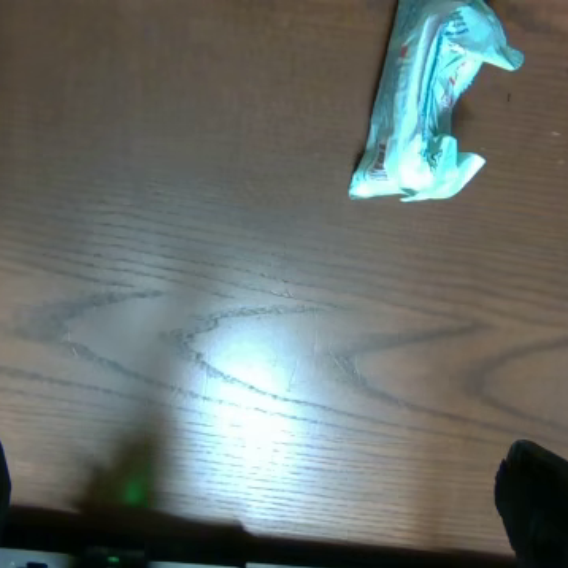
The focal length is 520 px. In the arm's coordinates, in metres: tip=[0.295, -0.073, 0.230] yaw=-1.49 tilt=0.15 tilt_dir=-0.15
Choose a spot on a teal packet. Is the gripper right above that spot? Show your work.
Teal packet: pixel (448, 38)
Where the gripper would land: (236, 223)
Gap right in the image ≈ 0.101 m
Gap up in the image ≈ 0.101 m
Image right, in the arm's axes = (cos(yaw), sin(yaw)) = (cos(-1.49), sin(-1.49)) = (0.081, -0.997)
Image up, in the arm's axes = (-sin(yaw), cos(yaw)) = (0.997, 0.081)
Move = gap right × image right + gap up × image up = 0.101 × (0.081, -0.997) + 0.101 × (0.997, 0.081) = (0.109, -0.093) m
New position = tip + move = (0.295, -0.073) + (0.109, -0.093) = (0.404, -0.166) m
Distance to move = √(0.109² + (-0.093)²) = 0.143 m
Lined up (within 0.02 m)? 0.143 ≥ 0.02, so no
